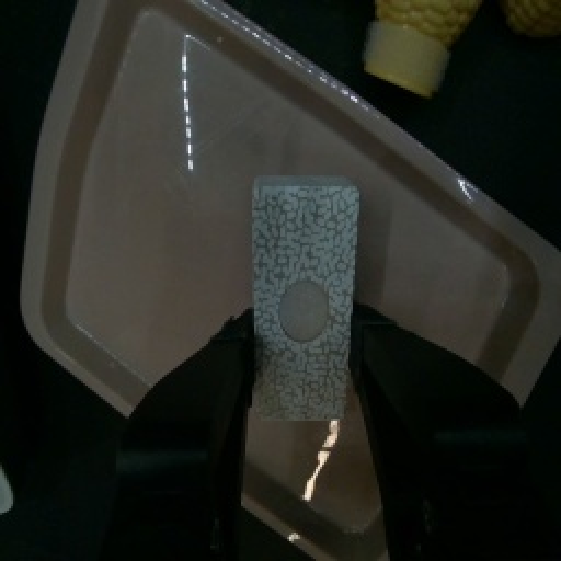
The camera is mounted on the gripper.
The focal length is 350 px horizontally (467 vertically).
**Question:** How far into the scene is the pink nplate seen at (154,198), counting from the camera? I need it in cm.
**Answer:** 16.5 centimetres.

**Question:** Now find how far the rice seen at (294,281) is from pixel (404,112). I need it in cm.
**Answer:** 6.9 centimetres.

**Question:** Give me the depth of the rice seen at (294,281). I need it in cm.
**Answer:** 12.2 centimetres.

